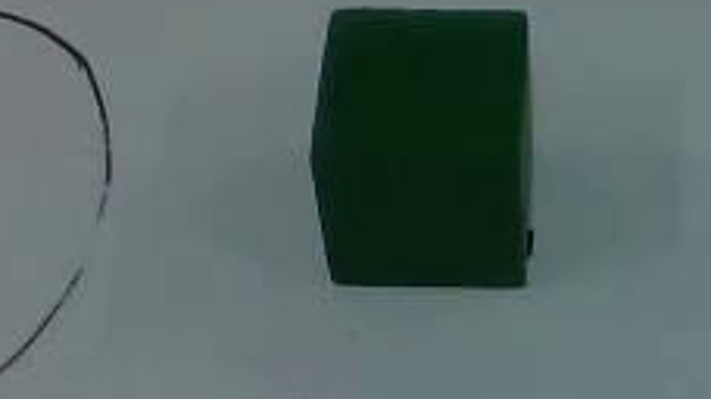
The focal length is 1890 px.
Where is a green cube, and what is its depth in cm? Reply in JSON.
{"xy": [425, 101], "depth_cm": 43.7}
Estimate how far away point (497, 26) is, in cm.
45.2
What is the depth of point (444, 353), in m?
0.456
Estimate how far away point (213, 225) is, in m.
0.485
